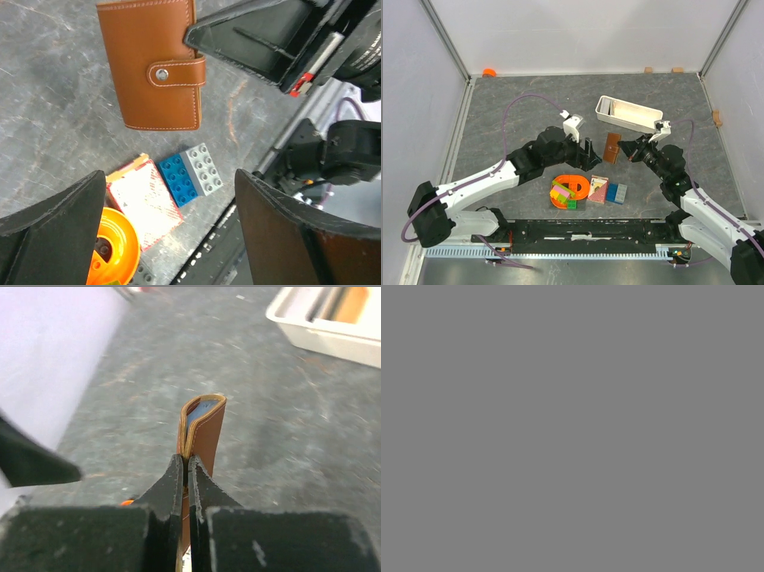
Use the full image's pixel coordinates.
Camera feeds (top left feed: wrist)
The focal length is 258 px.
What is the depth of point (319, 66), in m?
0.179
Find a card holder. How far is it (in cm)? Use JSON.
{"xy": [151, 65], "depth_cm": 19.8}
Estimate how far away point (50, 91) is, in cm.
30.1
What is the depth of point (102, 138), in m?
0.320
